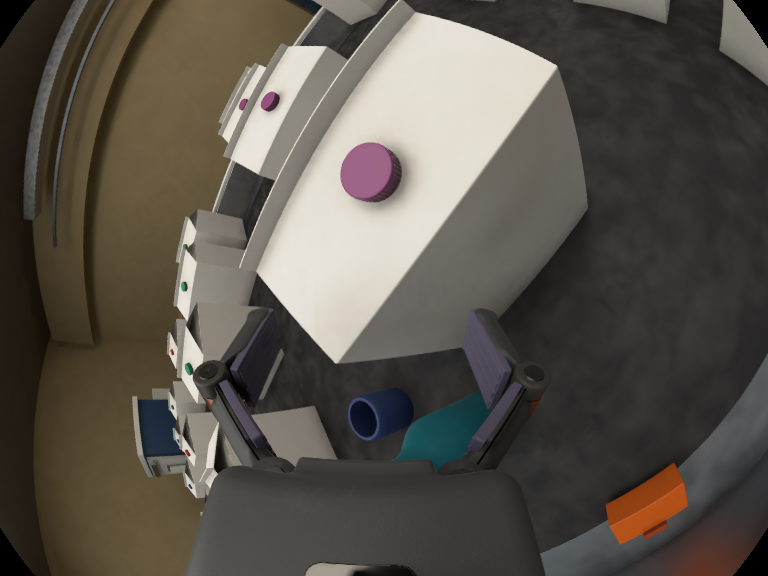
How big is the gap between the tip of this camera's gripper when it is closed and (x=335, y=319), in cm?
3.9

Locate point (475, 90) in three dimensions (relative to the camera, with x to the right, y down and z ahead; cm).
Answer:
(4.6, -10.0, 10.7)

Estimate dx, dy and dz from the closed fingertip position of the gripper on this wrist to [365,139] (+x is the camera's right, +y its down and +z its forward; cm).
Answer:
(-0.4, -10.4, 0.4)

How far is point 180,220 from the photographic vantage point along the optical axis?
10.876 ft

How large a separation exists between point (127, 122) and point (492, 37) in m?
4.366

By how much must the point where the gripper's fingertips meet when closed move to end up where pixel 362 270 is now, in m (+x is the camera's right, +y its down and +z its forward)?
(-0.006, -0.030, 0.017)

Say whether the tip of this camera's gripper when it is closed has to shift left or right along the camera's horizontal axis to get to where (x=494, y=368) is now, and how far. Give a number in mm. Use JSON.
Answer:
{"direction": "right", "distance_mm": 50}

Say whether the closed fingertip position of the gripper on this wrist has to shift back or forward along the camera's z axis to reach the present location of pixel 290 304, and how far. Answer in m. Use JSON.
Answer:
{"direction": "forward", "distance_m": 0.047}

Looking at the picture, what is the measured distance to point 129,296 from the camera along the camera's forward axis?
335.6 centimetres

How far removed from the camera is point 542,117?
107mm

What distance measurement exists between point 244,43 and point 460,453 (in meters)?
4.316

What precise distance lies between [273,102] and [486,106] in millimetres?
346

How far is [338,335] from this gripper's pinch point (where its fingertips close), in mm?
39

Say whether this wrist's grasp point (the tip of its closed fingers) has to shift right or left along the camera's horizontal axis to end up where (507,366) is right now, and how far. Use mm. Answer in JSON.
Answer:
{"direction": "right", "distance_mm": 53}

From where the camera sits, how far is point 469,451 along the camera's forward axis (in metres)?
0.071

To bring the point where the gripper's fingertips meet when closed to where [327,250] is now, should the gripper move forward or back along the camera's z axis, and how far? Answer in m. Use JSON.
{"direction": "forward", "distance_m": 0.026}

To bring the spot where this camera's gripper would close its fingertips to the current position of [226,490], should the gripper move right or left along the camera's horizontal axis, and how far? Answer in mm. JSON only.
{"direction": "left", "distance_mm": 26}

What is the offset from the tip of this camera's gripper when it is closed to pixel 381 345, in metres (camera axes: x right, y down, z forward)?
(0.004, 0.019, 0.050)

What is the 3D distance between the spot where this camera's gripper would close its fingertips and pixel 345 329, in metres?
0.033

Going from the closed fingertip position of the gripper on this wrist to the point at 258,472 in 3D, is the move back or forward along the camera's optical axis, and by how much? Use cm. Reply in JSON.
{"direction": "back", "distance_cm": 8.9}
